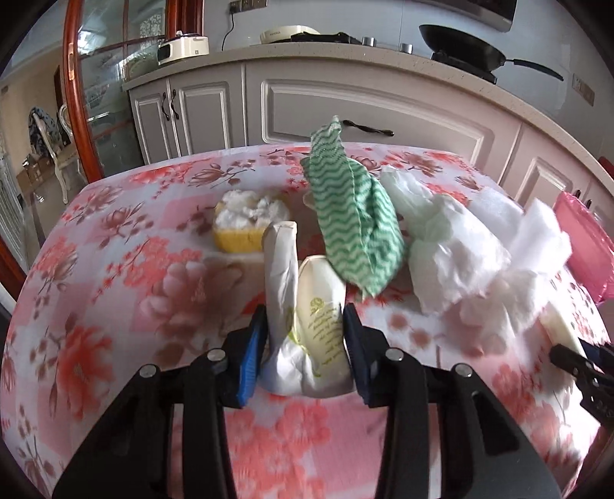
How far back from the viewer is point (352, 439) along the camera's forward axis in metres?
0.095

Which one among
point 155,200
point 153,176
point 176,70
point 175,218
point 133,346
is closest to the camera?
point 133,346

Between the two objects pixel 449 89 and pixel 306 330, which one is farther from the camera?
pixel 449 89

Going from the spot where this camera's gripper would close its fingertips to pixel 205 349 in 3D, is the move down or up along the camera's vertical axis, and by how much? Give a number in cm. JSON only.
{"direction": "down", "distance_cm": 2.5}

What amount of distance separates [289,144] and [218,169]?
13.1 centimetres

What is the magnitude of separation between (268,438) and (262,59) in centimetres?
73.2

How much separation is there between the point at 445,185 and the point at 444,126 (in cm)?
25.2

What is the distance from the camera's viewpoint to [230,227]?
0.546ft

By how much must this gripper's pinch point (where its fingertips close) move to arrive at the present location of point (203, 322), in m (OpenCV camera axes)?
(-0.067, 0.011, 0.010)

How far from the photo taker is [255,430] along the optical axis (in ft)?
0.317

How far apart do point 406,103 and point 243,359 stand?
1.893ft

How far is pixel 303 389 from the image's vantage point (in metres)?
0.086

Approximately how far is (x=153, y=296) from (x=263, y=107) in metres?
0.627

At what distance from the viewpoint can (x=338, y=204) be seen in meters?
0.142

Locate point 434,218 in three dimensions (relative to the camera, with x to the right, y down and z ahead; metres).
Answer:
(0.086, -0.023, 0.140)

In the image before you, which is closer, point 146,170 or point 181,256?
point 181,256

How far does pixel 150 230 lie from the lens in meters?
0.203

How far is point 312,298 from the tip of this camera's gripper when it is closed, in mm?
24

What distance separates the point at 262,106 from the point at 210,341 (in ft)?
2.163

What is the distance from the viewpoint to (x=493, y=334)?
0.372 ft

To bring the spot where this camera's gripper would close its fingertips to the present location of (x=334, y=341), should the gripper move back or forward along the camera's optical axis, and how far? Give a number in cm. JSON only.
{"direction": "back", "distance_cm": 3.5}

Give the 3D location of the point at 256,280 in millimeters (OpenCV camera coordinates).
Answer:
(-36, 20, 168)

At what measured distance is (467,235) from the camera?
123 mm

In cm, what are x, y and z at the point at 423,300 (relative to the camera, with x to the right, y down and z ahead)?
(7.9, 3.2, 14.3)

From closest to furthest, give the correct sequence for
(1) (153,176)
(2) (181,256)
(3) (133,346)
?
1. (3) (133,346)
2. (2) (181,256)
3. (1) (153,176)

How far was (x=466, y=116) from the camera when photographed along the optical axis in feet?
1.229
